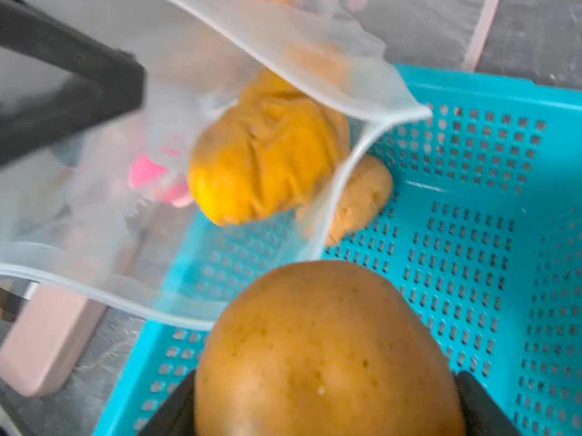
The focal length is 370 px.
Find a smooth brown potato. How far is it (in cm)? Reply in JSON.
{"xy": [329, 371], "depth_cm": 7.1}
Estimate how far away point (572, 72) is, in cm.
34.9
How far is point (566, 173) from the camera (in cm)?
25.0
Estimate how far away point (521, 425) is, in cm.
8.0
